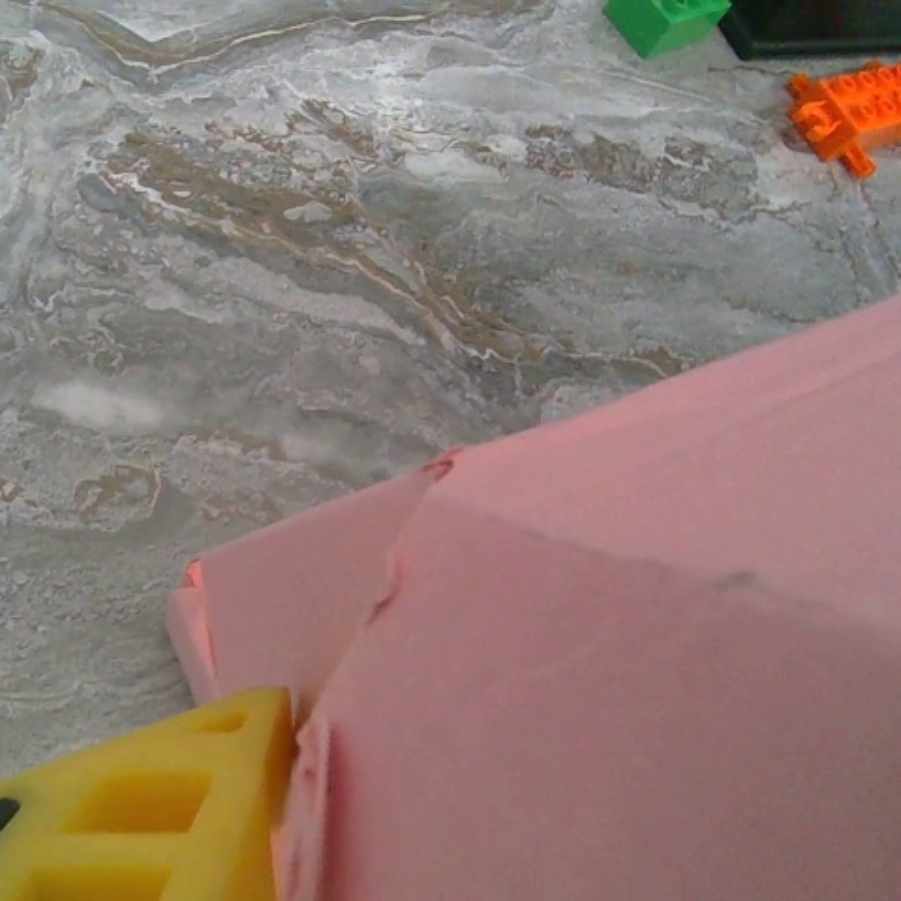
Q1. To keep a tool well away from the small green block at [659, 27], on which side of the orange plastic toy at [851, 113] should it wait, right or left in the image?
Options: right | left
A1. right

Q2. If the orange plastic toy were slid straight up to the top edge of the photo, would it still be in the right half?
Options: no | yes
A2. yes

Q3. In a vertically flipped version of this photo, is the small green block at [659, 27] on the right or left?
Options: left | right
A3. right

